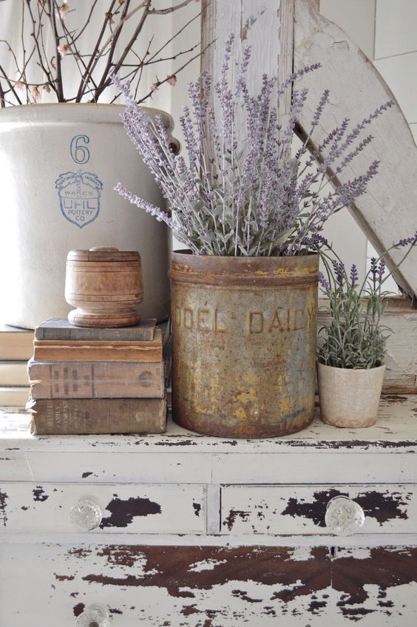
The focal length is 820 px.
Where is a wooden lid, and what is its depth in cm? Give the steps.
Position in the image: (103, 255)
Endpoints: (68, 255), (140, 255)
Size in pixels = 140 - 68 = 72 px
True size ~ 9.4 cm
Distance from the camera = focal length * true size / size in pixels = 820 * 9.4 / 72 = 107.1 cm
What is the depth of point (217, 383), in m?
1.07
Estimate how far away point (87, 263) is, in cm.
106.6
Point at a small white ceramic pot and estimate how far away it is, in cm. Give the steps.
Position in the image: (349, 395)
Endpoints: (319, 395), (380, 395)
Size in pixels = 380 - 319 = 61 px
True size ~ 8.4 cm
Distance from the camera = focal length * true size / size in pixels = 820 * 8.4 / 61 = 112.9 cm
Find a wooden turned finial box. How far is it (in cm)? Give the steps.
Position in the image: (103, 287)
Endpoints: (94, 248), (114, 326)
Size in pixels = sqrt((114 - 94)**2 + (326 - 248)**2) = 81 px
True size ~ 10.5 cm
Distance from the camera = focal length * true size / size in pixels = 820 * 10.5 / 81 = 106.3 cm
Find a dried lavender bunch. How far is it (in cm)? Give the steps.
Position in the image: (247, 165)
Endpoints: (136, 146), (367, 183)
Size in pixels = sqrt((367 - 136)**2 + (183 - 146)**2) = 234 px
True size ~ 30.9 cm
Distance from the camera = focal length * true size / size in pixels = 820 * 30.9 / 234 = 108.3 cm
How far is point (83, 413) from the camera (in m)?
1.09
